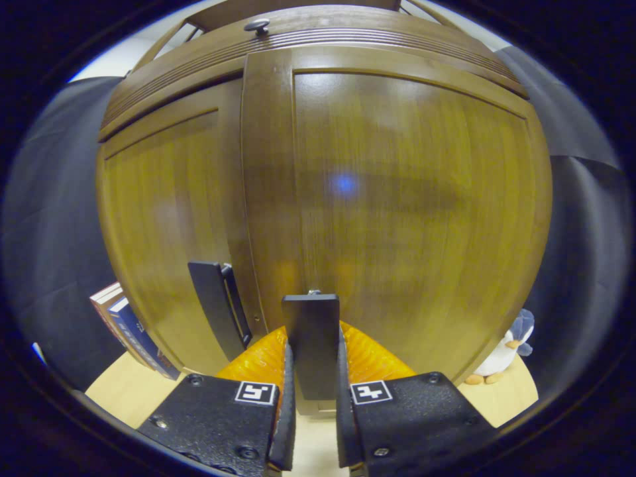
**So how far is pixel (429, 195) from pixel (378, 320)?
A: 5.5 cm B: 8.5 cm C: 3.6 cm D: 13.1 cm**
D

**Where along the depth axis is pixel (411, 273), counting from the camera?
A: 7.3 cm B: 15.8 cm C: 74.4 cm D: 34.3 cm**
B

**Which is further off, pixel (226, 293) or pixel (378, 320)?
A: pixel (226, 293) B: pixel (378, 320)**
B

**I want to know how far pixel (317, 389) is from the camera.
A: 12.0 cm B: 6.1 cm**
A

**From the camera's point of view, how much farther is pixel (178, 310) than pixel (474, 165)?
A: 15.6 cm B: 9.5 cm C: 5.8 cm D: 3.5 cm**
B

